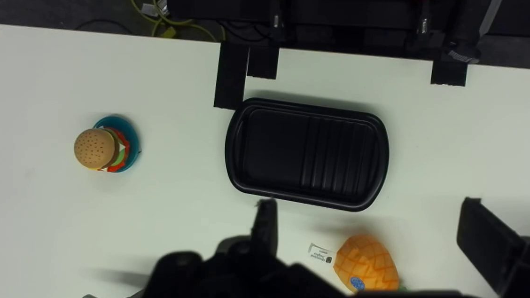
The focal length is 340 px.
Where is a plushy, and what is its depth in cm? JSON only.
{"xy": [366, 263], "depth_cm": 47.5}
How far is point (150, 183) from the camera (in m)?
0.625
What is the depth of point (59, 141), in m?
0.647
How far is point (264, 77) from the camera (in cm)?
57.1
